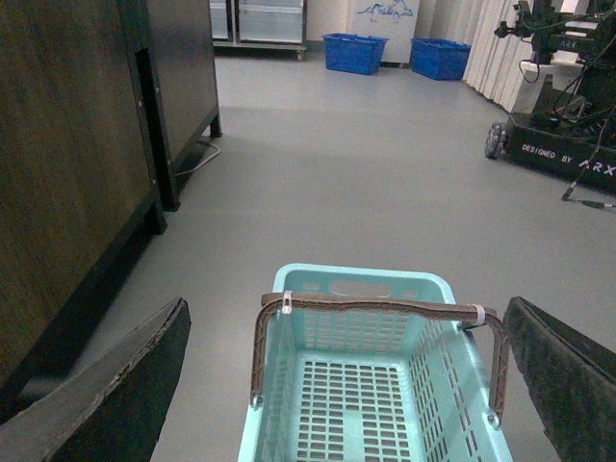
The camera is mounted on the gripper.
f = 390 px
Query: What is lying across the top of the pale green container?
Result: a brown U-shaped handle
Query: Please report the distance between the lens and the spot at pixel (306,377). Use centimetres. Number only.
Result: 69.7
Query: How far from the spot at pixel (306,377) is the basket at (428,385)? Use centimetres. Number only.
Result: 21.3
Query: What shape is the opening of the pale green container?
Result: It is a rectangle with rounded corners.
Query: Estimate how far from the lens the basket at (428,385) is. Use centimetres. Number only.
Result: 62.0
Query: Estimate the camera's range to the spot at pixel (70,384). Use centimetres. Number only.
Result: 6.8
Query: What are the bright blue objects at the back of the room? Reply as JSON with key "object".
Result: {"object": "baskets"}
